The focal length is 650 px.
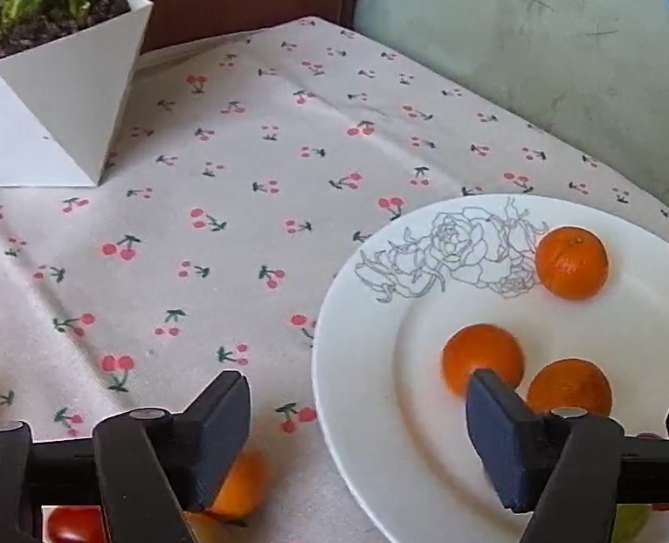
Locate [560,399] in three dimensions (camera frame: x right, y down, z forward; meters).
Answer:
(0.077, 0.045, 0.213)

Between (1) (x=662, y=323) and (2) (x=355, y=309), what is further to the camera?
(1) (x=662, y=323)

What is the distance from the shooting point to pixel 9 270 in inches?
10.24

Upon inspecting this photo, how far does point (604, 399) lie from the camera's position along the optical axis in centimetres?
21.3

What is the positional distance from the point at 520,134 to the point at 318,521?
26.3cm

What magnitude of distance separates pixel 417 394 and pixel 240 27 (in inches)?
12.13

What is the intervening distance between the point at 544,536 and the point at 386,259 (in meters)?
0.20

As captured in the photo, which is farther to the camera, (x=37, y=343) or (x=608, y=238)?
(x=608, y=238)

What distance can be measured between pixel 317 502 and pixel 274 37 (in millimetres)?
330

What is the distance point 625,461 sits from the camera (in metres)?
0.09

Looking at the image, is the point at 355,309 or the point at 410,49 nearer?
the point at 355,309

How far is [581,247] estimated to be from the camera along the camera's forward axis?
26.3 centimetres

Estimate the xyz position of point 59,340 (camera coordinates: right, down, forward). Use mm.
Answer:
(-107, 28, 238)

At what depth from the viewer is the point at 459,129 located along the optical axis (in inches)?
14.71

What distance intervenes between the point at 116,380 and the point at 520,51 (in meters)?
0.34

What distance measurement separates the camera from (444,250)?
0.28 meters

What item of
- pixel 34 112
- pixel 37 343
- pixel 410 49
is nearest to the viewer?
pixel 37 343

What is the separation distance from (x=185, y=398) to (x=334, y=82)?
0.24m

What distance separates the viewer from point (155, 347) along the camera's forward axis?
0.805ft

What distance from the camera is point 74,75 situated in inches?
10.38

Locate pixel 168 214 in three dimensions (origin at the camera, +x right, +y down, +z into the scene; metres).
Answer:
(-0.078, -0.026, 0.300)

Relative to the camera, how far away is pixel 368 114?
37.4 centimetres

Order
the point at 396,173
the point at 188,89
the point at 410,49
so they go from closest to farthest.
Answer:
the point at 396,173 → the point at 188,89 → the point at 410,49
